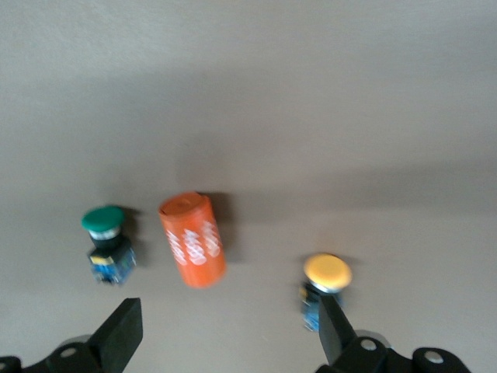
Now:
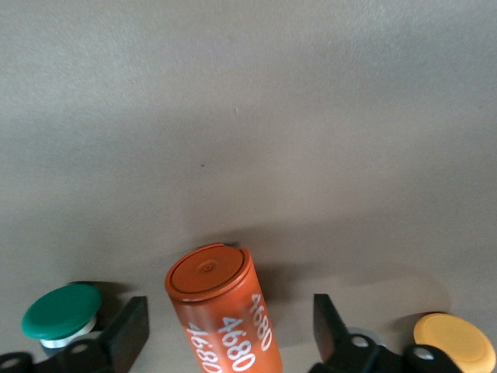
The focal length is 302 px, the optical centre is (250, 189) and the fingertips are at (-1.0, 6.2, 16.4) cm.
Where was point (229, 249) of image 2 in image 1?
[197, 194]
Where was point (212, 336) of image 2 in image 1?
[180, 240]
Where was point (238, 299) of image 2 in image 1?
[195, 222]
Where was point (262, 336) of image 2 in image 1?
[212, 248]
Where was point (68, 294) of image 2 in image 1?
[105, 211]
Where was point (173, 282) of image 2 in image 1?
[163, 209]
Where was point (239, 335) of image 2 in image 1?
[196, 243]
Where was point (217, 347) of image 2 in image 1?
[182, 247]
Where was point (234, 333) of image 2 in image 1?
[193, 241]
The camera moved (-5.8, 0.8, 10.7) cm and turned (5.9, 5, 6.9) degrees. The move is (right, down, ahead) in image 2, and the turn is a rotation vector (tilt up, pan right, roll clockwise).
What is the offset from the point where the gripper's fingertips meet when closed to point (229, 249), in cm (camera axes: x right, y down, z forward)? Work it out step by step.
Same point in image 1: (197, 194)
Lens distortion: small
Corrected for the turn = (197, 194) rotated by (-5.9, -5, -6.9) degrees = (172, 234)
Disparity in x = 172 - 229 = -57 px
Pixels from centre = 172 - 250 = -78 px
Depth = (focal length * move right - pixels from centre * move ahead) / disparity = (302 * (-5.8) - (-78) * 10.7) / (-57) = (-1751.6 - (-834.6)) / (-57) = -917 / (-57) = 16.1 cm
Right of the camera = (x - centre x) * depth / focal length = (229 - 250) * 16.1 / 302 = -1.1 cm
Down from the camera = (y - centre y) * depth / focal length = (249 - 189) * 16.1 / 302 = 3.2 cm
From the fingertips = (right, down, depth) - fingertips = (-1.1, 3.2, 16.1) - (-1.0, 6.2, 16.4) = (-0.1, -3.0, -0.3) cm
Between the fingers? no
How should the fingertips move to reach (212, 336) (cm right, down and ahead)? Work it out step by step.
Same point in image 1: (180, 240)
Lens distortion: small
Corrected for the turn = (180, 240) rotated by (-5.9, -5, -6.9) degrees = (158, 284)
Disparity in x = 158 - 212 = -54 px
Pixels from centre = 158 - 250 = -92 px
Depth = (focal length * move right - pixels from centre * move ahead) / disparity = (302 * (-5.8) - (-92) * 10.7) / (-54) = (-1751.6 - (-984.4)) / (-54) = -767.2 / (-54) = 14.2 cm
Right of the camera = (x - centre x) * depth / focal length = (212 - 250) * 14.2 / 302 = -1.8 cm
Down from the camera = (y - centre y) * depth / focal length = (336 - 189) * 14.2 / 302 = 6.9 cm
From the fingertips = (right, down, depth) - fingertips = (-1.8, 6.9, 14.2) - (-1.0, 6.2, 16.4) = (-0.8, 0.7, -2.2) cm
Between the fingers? yes
